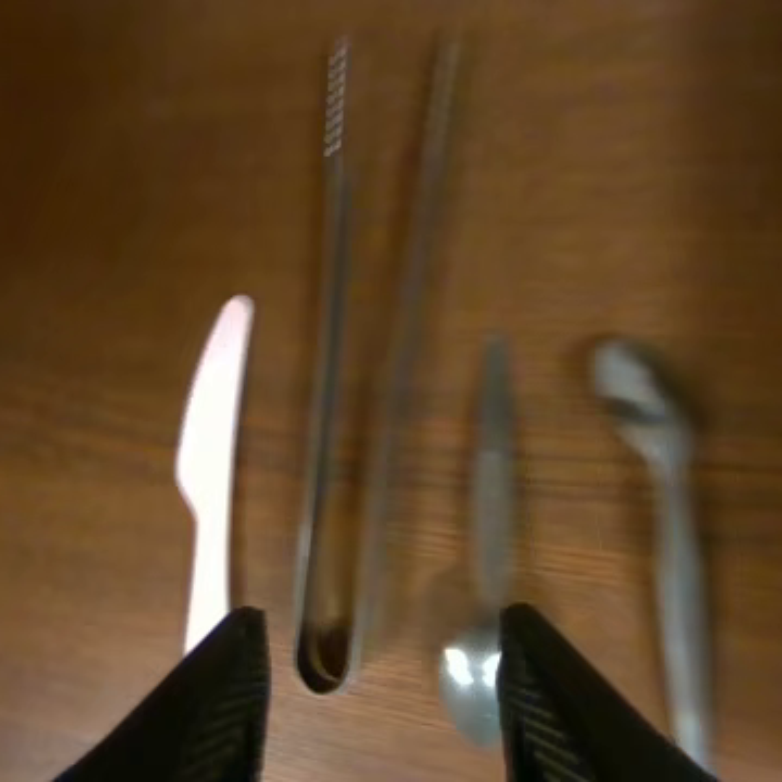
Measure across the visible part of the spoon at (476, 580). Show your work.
Real size ≈ 12.9 cm
Opposite edges: (466, 736), (493, 337)
Apparent size = √((493 − 466)² + (736 − 337)²) = 400 px
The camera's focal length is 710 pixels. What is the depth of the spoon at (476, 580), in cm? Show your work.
Depth = focal length × real size / apparent size = 710 × 12.9 / 400 = 22.9 cm
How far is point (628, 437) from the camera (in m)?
0.22
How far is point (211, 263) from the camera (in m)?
0.27
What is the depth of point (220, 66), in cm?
28.1
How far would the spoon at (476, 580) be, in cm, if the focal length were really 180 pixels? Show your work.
Depth = focal length × real size / apparent size = 180 × 12.9 / 400 = 5.8 cm
